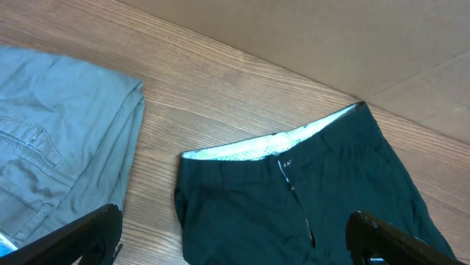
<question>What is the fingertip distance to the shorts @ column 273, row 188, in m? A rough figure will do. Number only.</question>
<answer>0.36</answer>
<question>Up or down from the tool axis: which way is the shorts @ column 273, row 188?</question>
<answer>down</answer>
